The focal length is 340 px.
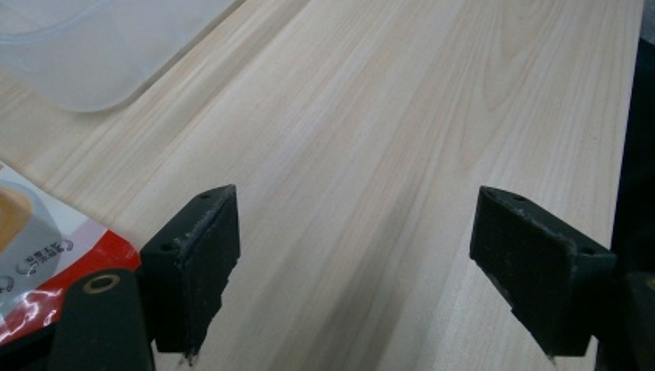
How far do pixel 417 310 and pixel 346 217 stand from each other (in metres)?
0.046

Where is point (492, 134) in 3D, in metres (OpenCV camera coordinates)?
(0.081, -0.025, 0.166)

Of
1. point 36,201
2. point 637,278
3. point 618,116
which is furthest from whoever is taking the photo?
point 618,116

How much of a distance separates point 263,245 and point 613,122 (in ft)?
0.617

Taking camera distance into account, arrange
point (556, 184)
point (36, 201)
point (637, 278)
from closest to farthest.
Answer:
point (637, 278), point (36, 201), point (556, 184)

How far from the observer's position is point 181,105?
16.1cm

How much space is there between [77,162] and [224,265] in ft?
0.345

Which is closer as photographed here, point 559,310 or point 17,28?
point 559,310

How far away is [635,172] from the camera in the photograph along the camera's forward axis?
21.5 cm

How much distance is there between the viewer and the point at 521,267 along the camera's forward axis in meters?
0.078

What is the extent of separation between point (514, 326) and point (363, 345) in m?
0.059

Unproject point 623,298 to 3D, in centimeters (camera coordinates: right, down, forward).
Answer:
(5.4, 2.1, 6.1)

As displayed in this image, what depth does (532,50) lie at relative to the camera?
0.635 ft

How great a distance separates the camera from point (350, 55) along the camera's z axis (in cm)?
18.2

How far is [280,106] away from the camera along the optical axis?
16.4 cm

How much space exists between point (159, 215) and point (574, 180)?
7.36 inches

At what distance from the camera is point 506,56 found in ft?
0.623

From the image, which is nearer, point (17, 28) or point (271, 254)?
point (271, 254)

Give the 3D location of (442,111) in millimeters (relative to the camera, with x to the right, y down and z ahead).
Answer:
(58, -37, 170)

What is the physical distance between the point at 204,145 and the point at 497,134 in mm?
140

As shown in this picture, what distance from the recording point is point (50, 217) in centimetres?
12.7

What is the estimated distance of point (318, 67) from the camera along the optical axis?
0.177m
